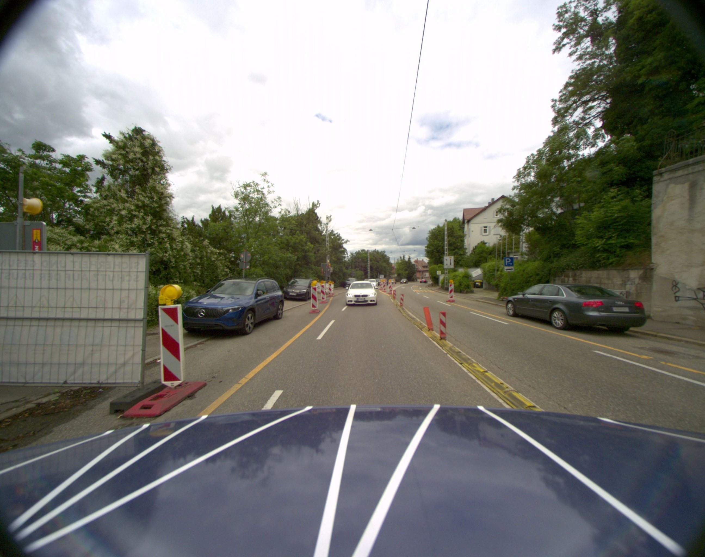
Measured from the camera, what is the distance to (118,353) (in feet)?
10.7

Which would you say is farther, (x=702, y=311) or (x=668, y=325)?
(x=668, y=325)

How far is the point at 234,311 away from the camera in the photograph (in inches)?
265

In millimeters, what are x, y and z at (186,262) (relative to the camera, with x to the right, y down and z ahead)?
(-8492, -962, 12538)

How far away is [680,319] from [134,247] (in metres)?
19.6

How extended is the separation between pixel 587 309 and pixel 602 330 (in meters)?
0.63

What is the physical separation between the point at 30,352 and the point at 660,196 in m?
15.1

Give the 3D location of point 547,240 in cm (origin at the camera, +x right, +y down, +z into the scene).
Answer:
(1027, -217, 1314)

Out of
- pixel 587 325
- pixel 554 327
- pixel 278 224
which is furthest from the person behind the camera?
pixel 278 224

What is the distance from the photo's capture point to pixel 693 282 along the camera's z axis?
709 centimetres

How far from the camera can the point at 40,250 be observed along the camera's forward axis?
471 centimetres

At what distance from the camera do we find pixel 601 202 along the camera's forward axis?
1106 cm

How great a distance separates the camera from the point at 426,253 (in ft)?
177

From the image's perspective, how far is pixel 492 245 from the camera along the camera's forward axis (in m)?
53.9

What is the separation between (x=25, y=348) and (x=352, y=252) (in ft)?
246

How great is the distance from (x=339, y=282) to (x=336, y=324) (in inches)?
1157

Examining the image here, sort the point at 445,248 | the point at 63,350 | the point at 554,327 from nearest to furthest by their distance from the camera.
the point at 63,350, the point at 554,327, the point at 445,248

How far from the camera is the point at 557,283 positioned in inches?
484

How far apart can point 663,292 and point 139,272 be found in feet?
43.9

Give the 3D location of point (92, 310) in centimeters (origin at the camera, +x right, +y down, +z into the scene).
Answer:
(-347, 39, 328)

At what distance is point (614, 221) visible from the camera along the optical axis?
359 inches

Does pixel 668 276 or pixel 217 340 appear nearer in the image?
pixel 217 340

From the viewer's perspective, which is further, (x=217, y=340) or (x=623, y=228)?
(x=623, y=228)
